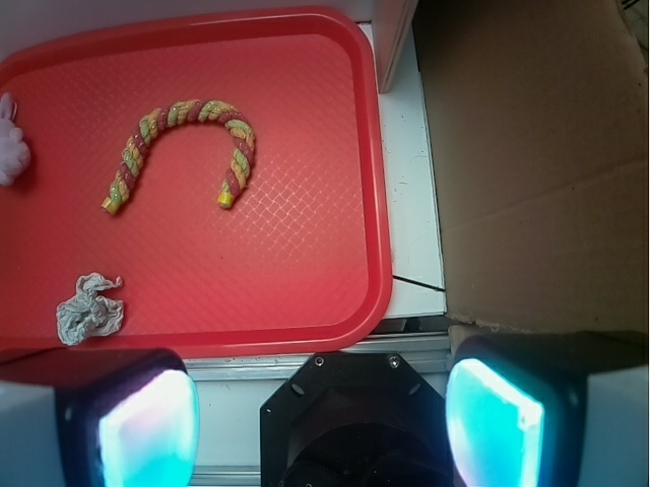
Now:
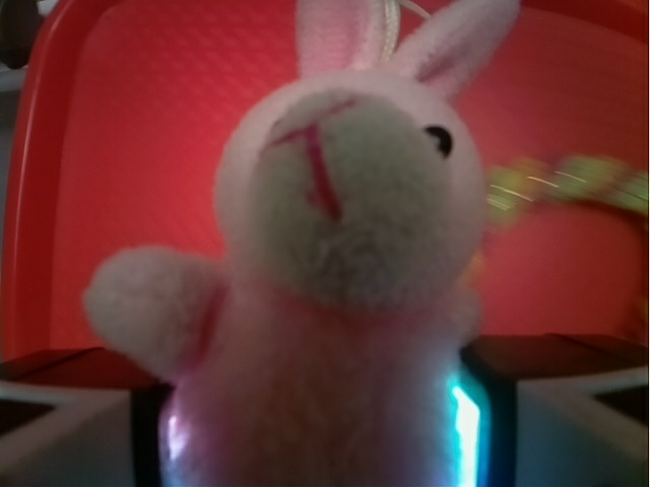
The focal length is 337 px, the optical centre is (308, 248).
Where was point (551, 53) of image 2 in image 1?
[190, 51]
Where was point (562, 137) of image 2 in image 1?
[197, 90]
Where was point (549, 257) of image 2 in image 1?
[198, 149]
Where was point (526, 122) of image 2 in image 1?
[178, 87]
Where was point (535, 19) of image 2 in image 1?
[182, 37]
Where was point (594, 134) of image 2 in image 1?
[215, 85]
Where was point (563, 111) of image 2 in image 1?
[197, 78]
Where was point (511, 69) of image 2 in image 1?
[169, 64]
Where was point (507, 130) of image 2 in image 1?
[169, 93]
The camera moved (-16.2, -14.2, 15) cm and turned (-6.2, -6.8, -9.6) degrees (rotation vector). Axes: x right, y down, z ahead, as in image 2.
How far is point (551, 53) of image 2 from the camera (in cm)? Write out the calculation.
In image 1: (190, 51)
Lens distortion: too large to triangulate
Estimated depth ≈ 15.1 cm
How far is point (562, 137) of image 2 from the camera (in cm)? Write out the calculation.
In image 1: (197, 90)
Lens distortion: too large to triangulate
Estimated depth ≈ 15.2 cm
